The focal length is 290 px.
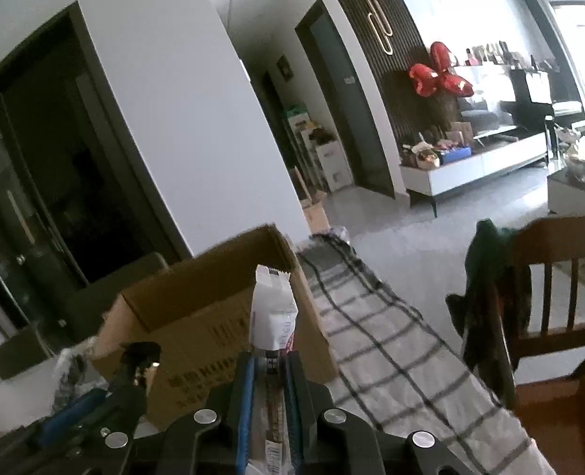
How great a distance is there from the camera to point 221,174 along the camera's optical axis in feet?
4.33

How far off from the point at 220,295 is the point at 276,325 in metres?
0.29

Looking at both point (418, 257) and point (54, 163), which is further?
point (418, 257)

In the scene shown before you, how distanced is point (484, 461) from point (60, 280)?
1.96 meters

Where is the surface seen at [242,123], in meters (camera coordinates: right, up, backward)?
(-0.222, 0.535, -1.281)

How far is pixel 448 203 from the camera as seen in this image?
7.390 ft

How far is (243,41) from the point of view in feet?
10.81

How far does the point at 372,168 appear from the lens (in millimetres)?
3085

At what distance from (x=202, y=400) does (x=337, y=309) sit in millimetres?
225

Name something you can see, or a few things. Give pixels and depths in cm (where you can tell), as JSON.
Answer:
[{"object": "wooden chair", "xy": [568, 324]}, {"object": "white snack packet", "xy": [272, 315], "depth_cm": 11.3}, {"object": "checked tablecloth", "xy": [397, 372], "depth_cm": 27.4}]

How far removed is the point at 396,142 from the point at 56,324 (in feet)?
9.50

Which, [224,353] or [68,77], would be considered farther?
[68,77]

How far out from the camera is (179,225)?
4.380 feet

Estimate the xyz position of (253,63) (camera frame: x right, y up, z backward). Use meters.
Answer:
(-0.525, 2.697, -3.901)

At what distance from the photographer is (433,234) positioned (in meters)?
1.91

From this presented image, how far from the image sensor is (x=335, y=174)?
3510 millimetres

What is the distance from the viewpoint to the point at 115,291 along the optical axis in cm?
67.7

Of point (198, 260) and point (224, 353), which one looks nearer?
point (224, 353)
